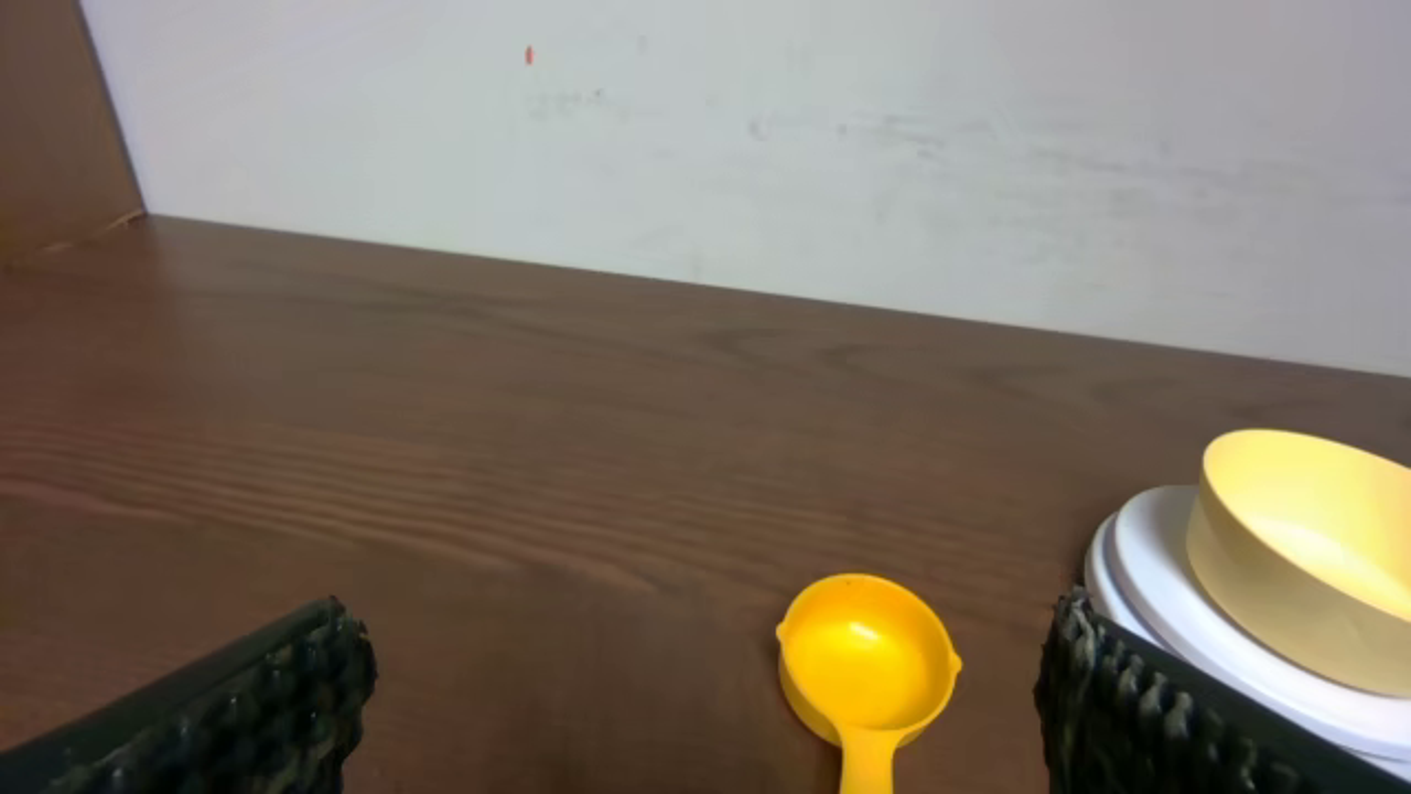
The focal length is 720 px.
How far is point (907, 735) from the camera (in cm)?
24.6
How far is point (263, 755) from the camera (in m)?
0.080
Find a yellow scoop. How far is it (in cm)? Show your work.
Pixel: (869, 662)
Endpoints: (800, 718), (945, 633)
Apparent size = sqrt((945 - 800)**2 + (718 - 633)**2) = 168 px
Actual size ~ 6.5 cm
Distance = focal length * actual size / apparent size = 720 * 6.5 / 168 = 27.9 cm
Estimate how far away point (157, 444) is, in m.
0.370
